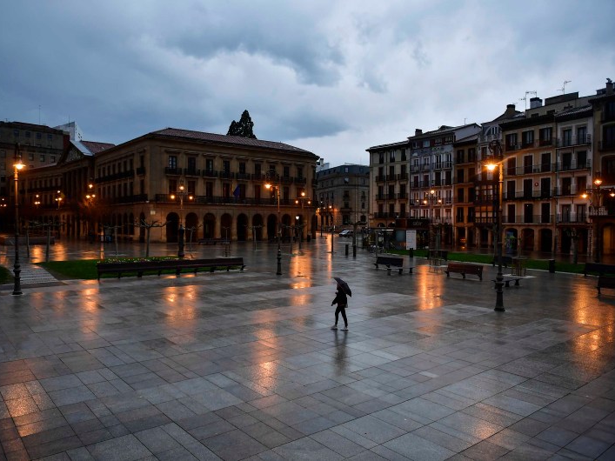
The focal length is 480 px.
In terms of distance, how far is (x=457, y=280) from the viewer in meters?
24.4

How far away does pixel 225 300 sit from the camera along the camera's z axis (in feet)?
58.0

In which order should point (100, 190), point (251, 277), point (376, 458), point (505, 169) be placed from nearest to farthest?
point (376, 458) → point (251, 277) → point (505, 169) → point (100, 190)

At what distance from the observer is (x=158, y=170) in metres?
58.5

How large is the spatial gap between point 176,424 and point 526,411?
5.58 meters

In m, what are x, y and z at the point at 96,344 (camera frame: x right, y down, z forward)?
(-5.05, 2.74, 11.38)

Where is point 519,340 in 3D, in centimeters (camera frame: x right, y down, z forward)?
(545, 283, 1243)

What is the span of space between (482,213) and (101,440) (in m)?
57.7

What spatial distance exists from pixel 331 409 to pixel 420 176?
6449 centimetres

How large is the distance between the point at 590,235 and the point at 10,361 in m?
50.5

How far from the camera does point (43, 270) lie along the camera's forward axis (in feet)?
85.6

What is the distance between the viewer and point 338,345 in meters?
11.7

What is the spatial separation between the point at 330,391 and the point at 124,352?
16.6 ft

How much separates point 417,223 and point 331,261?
1777cm

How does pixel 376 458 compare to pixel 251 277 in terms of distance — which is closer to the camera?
pixel 376 458

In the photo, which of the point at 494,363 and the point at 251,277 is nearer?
the point at 494,363

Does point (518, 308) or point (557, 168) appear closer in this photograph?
point (518, 308)

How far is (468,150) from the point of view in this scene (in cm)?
6266

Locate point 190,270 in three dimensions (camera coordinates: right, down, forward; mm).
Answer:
(-6362, 2190, 25814)

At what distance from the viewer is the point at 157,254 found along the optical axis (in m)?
39.8

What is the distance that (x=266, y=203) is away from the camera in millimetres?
66960

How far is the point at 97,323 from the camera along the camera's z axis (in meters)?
13.6

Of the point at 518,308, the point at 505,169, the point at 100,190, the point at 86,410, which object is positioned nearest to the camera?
the point at 86,410
